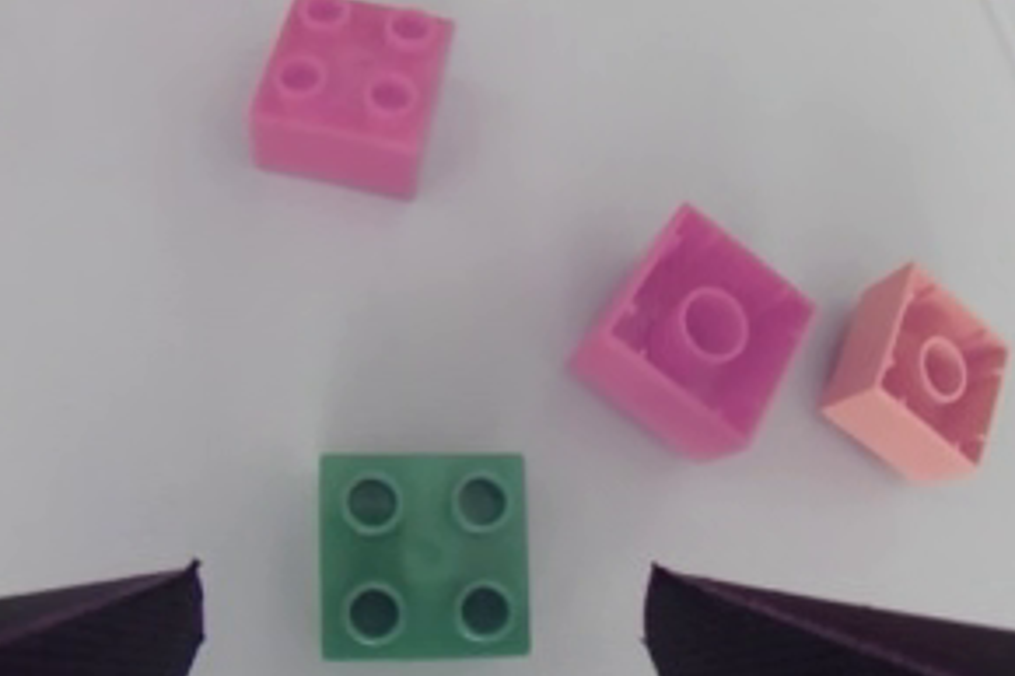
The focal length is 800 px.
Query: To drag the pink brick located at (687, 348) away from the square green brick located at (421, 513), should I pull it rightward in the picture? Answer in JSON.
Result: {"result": "yes"}
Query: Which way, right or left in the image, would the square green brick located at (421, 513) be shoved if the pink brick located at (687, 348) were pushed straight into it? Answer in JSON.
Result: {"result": "left"}
